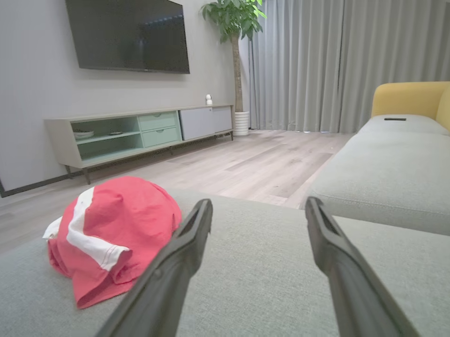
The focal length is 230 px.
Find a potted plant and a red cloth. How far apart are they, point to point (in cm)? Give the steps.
Potted plant: at (233, 14), depth ≈ 288.9 cm
Red cloth: at (121, 219), depth ≈ 34.5 cm
Gap in the image plane ≈ 224.2 cm
Depth gap = 288.9 - 34.5 = 254.4 cm
Distance = √(gap in the image plane² + depth gap²) = √(224.2² + 254.4²) = 339.1 cm
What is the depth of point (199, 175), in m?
1.884
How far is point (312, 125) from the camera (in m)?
3.704
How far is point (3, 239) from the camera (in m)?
1.100
